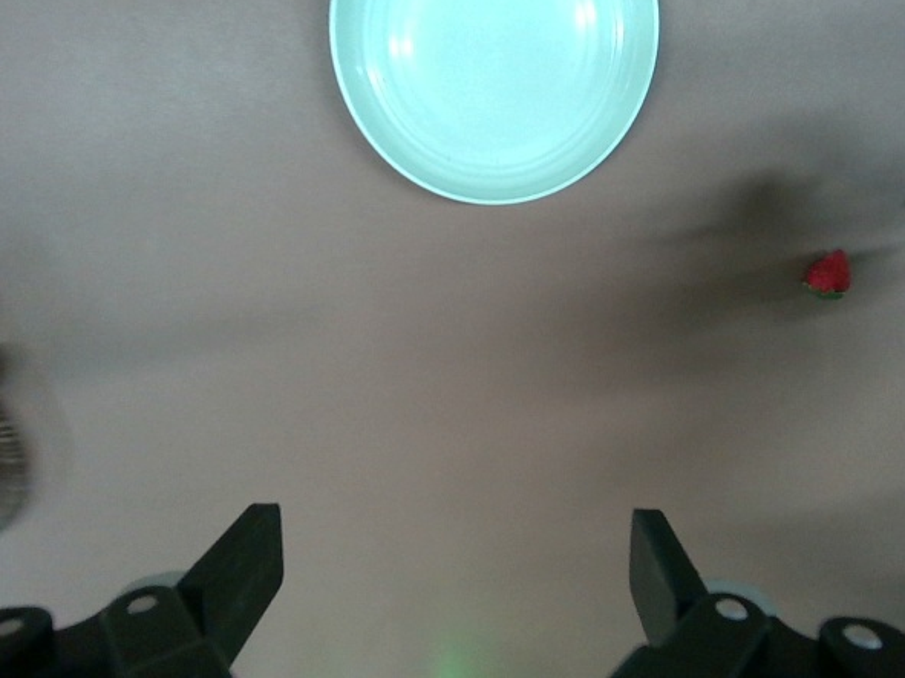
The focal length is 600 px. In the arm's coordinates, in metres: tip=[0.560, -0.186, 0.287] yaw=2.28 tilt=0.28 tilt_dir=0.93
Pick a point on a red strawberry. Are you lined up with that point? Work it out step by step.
Red strawberry: pixel (829, 276)
Spot straight below the gripper: (454, 262)
Offset right in the image ~ 0.280 m
Offset up in the image ~ -0.015 m
Image right, in the arm's axes = (cos(yaw), sin(yaw)) = (cos(2.28), sin(2.28)) = (-0.651, 0.759)
Image up, in the arm's axes = (-sin(yaw), cos(yaw)) = (-0.759, -0.651)
Move = offset right * image right + offset up * image up = 0.280 * (-0.651, 0.759) + (-0.015) * (-0.759, -0.651) = (-0.171, 0.222) m
Goal = tip + move = (0.560, -0.186) + (-0.171, 0.222) = (0.389, 0.036) m
Distance to move = sqrt((-0.171)**2 + 0.222**2) = 0.280 m
Lined up (within 0.02 m)? 0.280 >= 0.02, so no
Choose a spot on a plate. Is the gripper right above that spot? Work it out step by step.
Plate: pixel (495, 61)
Spot straight below the gripper: (454, 262)
Offset right in the image ~ 0.032 m
Offset up in the image ~ 0.136 m
Image right, in the arm's axes = (cos(yaw), sin(yaw)) = (cos(2.28), sin(2.28)) = (-0.651, 0.759)
Image up, in the arm's axes = (-sin(yaw), cos(yaw)) = (-0.759, -0.651)
Move = offset right * image right + offset up * image up = 0.032 * (-0.651, 0.759) + 0.136 * (-0.759, -0.651) = (-0.124, -0.064) m
Goal = tip + move = (0.560, -0.186) + (-0.124, -0.064) = (0.436, -0.250) m
Distance to move = sqrt((-0.124)**2 + (-0.064)**2) = 0.140 m
Lined up (within 0.02 m)? 0.140 >= 0.02, so no
